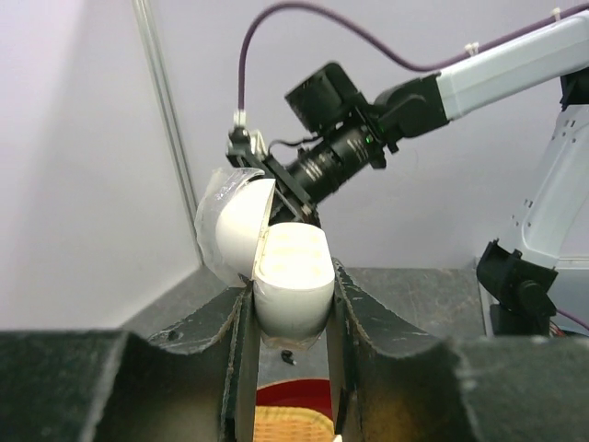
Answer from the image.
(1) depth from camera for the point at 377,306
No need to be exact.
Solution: about 10 cm
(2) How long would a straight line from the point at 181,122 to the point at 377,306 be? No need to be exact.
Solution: about 97 cm
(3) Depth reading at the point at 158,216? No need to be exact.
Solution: about 93 cm
